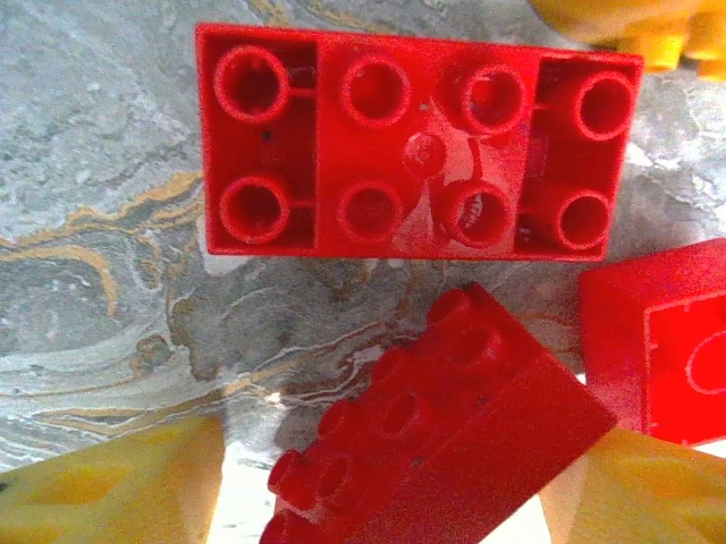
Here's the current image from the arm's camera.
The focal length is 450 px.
| depth reading for the red studded brick at (442,443) (centimeters) | 6.2 |
| depth to the red two-by-four brick at (414,141) (centimeters) | 6.3 |
| the red two-by-four brick at (414,141) ↔ pixel (480,86) distance (centimeters) | 1.2 |
| 3D distance between the red studded brick at (442,443) and pixel (161,487) (centimeters) | 4.4 |
| distance from camera to pixel (568,524) (centimeters) | 7.7 |
